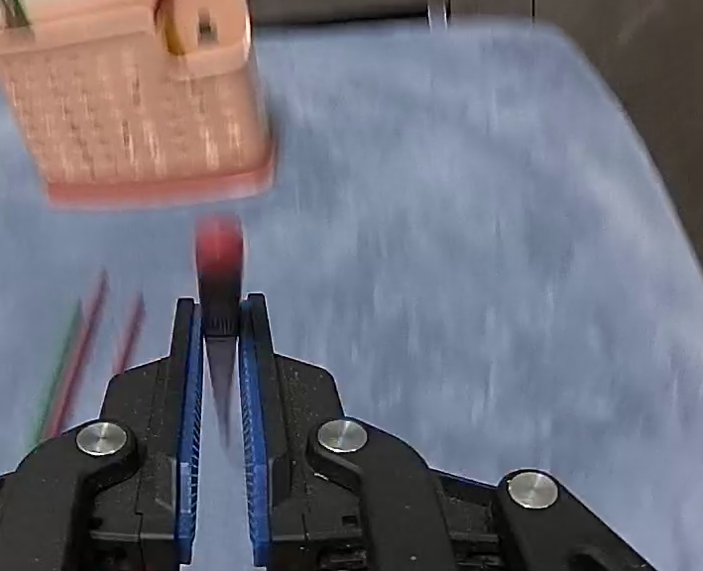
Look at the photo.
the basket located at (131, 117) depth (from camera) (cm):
38.6
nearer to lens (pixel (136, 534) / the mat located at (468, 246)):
pixel (136, 534)
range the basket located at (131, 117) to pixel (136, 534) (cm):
37.2
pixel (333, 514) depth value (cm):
7.4
